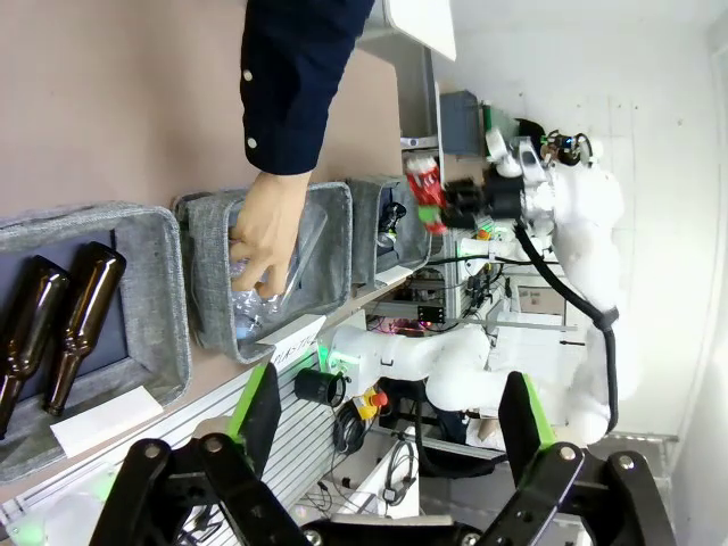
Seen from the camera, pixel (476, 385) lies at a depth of 88.4 cm.
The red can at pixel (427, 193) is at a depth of 64.9 cm.
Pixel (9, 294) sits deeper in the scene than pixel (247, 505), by 23.9 cm.
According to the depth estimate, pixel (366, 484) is 113.0 cm from the camera.
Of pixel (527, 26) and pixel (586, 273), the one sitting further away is pixel (527, 26).
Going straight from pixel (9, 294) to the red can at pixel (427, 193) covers 59.7 cm.
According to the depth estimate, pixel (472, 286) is 220.0 cm from the camera.
